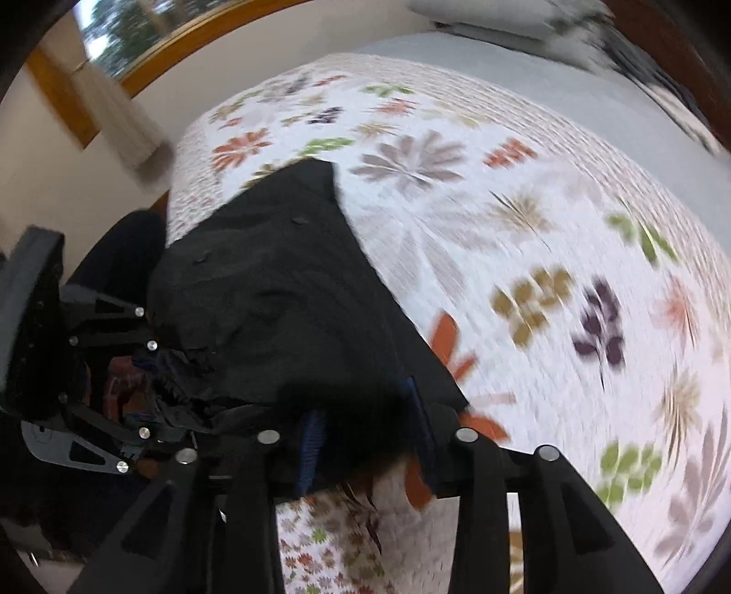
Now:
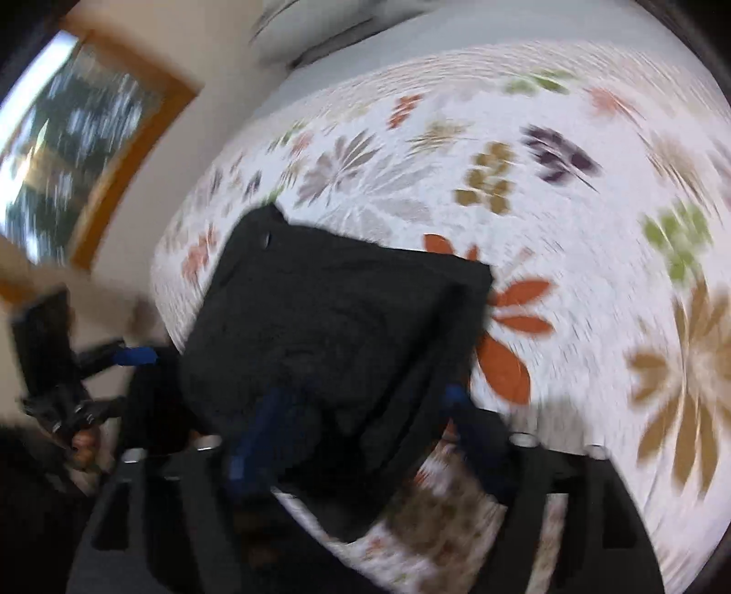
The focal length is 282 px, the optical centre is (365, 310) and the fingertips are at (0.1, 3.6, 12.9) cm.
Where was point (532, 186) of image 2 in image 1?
[560, 340]
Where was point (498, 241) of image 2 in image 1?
[496, 369]
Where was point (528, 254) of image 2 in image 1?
[509, 400]
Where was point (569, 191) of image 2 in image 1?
[582, 368]
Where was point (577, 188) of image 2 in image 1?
[591, 371]
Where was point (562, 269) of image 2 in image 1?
[524, 431]
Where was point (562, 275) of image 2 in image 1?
[519, 437]
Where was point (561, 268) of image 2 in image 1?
[524, 430]
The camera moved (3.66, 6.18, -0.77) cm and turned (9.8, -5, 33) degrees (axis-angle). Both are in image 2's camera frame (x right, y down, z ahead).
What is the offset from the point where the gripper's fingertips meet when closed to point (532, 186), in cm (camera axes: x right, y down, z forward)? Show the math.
Same point in image 1: (560, 340)
Lens distortion: too large to triangulate
Depth ≈ 19.0 cm
Right of the camera ≈ 14.0 cm
Down from the camera ≈ -10.4 cm
From the fingertips = (right, down, depth) − fingertips = (14.0, -10.4, 19.0) − (0.1, 3.6, 12.9) = (13.9, -14.0, 6.1) cm
Between the fingers? no
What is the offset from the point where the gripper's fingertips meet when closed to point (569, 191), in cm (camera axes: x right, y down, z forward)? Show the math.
Same point in image 1: (582, 368)
Lens distortion: too large to triangulate
Depth ≈ 16.7 cm
Right of the camera ≈ 16.3 cm
Down from the camera ≈ -9.5 cm
From the fingertips = (right, down, depth) − fingertips = (16.3, -9.5, 16.7) − (0.1, 3.6, 12.9) = (16.2, -13.1, 3.8) cm
Between the fingers? no
